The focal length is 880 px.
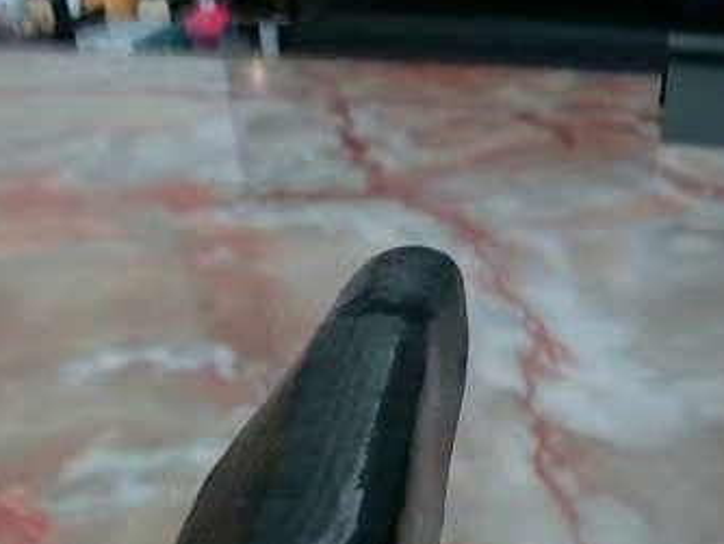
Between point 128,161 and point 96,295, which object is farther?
point 128,161

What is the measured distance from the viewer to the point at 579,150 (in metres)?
0.55

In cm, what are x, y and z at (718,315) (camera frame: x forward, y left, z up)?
(34.6, -14.6, -1.7)

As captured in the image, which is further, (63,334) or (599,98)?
(599,98)

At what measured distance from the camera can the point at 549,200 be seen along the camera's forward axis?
0.47 m

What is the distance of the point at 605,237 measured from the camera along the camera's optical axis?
42.3 cm

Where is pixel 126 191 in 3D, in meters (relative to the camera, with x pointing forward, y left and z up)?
(0.503, 0.125, 0.043)

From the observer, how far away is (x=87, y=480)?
27.7 cm

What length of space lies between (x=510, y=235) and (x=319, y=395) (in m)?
0.37

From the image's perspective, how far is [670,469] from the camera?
25.9 cm

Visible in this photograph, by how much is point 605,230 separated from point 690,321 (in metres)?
0.10

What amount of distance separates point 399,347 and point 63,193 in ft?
1.52

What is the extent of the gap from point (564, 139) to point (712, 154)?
9.4 centimetres

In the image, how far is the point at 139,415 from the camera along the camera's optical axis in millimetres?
306

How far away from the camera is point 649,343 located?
1.080 ft

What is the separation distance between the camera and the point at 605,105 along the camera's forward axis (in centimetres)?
64.9

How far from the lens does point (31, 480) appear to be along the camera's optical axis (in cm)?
27.9

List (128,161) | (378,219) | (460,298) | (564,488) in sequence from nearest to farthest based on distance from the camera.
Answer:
(460,298), (564,488), (378,219), (128,161)

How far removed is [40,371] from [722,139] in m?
0.42

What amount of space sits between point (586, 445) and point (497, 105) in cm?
42.4

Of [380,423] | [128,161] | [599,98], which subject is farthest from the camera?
[599,98]

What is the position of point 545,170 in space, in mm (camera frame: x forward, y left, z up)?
(517, -109, 60)
